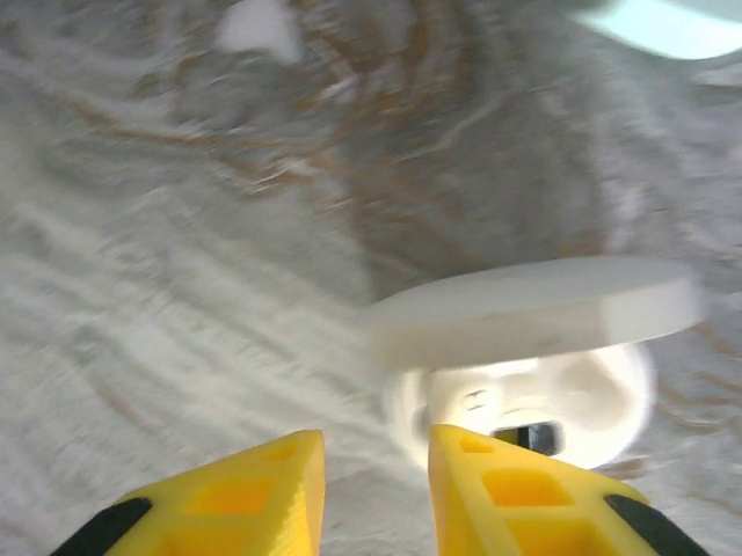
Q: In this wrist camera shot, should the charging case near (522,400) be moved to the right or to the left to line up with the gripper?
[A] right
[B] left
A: [B] left
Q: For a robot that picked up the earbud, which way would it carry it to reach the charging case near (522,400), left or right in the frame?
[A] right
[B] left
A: [A] right
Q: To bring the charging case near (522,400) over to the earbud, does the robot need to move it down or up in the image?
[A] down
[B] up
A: [B] up
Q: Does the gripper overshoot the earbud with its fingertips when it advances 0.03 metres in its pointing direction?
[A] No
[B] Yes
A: [A] No
